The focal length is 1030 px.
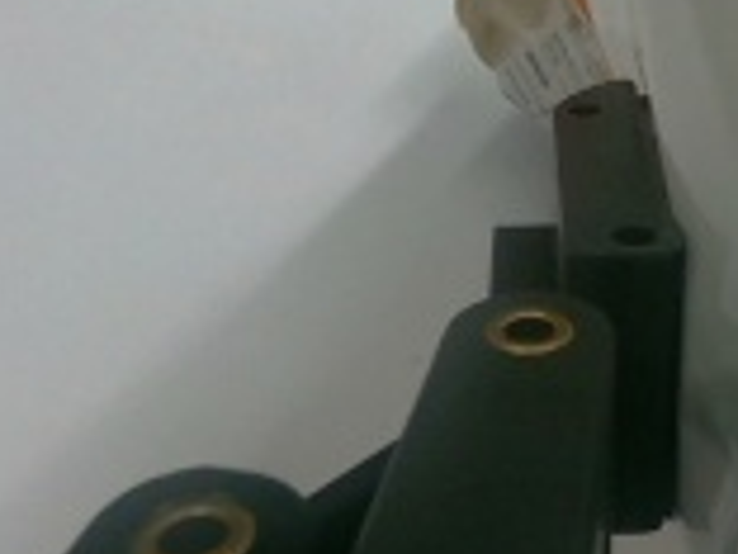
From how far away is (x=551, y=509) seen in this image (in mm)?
61

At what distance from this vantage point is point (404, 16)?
0.28m

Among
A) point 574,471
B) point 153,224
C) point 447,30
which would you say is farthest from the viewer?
point 447,30

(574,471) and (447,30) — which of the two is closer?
(574,471)

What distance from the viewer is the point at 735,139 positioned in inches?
3.18

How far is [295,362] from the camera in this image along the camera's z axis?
22.1cm

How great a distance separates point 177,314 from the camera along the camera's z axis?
228 mm

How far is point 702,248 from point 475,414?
0.03 meters

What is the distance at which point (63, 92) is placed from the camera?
261 millimetres

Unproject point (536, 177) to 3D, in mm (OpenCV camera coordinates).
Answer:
(41, -24, 246)

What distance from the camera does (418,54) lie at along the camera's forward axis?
0.27 m

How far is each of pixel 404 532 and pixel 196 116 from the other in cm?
20.8

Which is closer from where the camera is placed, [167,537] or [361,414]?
[167,537]

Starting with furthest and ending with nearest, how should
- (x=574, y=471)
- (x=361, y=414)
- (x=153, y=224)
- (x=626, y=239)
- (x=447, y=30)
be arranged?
1. (x=447, y=30)
2. (x=153, y=224)
3. (x=361, y=414)
4. (x=626, y=239)
5. (x=574, y=471)

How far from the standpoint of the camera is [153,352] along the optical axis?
22.3 cm

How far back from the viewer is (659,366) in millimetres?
86

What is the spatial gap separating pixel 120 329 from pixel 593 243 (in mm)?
158

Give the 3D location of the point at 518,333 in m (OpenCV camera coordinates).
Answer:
(0.012, 0.004, 0.080)

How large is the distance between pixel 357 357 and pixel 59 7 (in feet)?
0.41

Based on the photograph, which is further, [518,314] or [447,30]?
[447,30]

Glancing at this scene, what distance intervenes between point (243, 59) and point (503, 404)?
0.21 m

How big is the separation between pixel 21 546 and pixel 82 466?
1.7cm

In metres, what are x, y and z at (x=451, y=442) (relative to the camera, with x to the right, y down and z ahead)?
(0.006, 0.011, 0.067)
